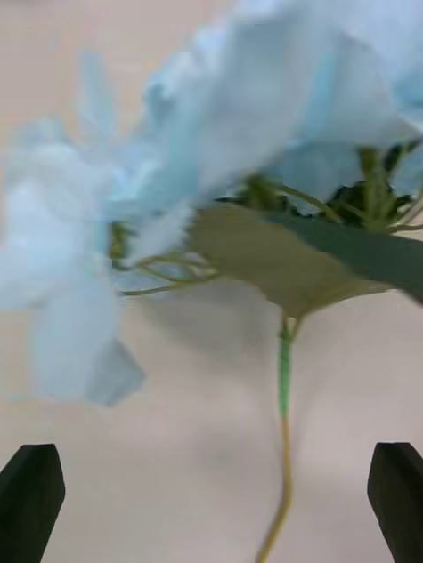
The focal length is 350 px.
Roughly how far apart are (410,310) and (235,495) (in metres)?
0.13

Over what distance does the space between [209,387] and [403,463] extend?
102 mm

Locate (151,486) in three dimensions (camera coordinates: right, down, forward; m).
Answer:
(-0.033, 0.113, 0.190)

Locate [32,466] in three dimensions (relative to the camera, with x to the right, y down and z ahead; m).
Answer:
(-0.046, 0.047, 0.088)

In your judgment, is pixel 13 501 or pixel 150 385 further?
pixel 150 385

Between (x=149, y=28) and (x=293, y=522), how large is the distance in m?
0.25

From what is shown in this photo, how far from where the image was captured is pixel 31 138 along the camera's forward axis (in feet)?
0.56

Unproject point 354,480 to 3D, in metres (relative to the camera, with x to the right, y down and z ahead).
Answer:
(0.070, 0.098, 0.171)

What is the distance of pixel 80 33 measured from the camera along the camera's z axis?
0.16 m

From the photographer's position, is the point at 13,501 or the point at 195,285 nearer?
the point at 13,501

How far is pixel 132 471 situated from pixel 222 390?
72 mm

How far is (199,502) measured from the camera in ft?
0.61

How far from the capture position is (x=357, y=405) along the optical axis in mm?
165

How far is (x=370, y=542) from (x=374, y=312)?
11.8 centimetres

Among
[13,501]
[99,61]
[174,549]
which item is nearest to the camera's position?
[13,501]

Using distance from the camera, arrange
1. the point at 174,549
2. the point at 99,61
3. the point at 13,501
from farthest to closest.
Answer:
1. the point at 174,549
2. the point at 99,61
3. the point at 13,501

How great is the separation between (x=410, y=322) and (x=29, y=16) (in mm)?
226

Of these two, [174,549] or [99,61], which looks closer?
[99,61]

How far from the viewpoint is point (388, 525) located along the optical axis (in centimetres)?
8.9

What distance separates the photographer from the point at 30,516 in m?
0.09

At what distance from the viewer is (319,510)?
176mm

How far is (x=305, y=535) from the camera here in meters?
0.18

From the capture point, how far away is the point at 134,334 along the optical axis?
0.18 m
